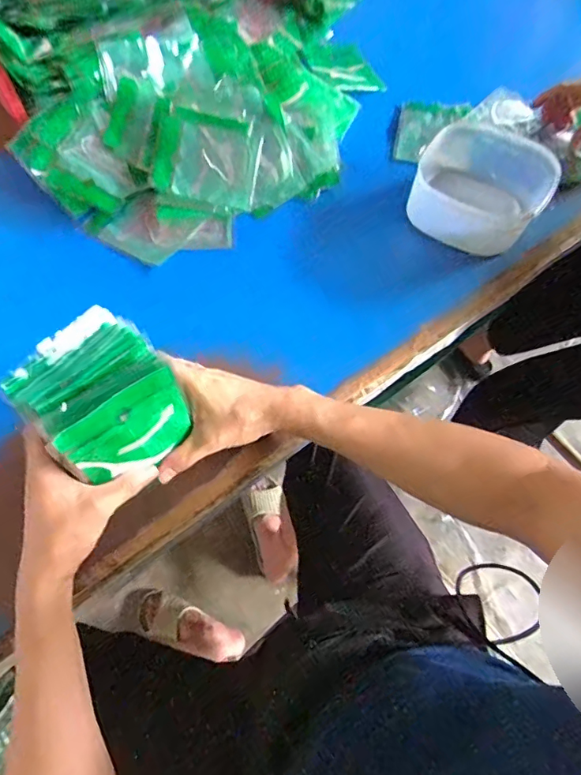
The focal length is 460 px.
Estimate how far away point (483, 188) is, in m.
0.56
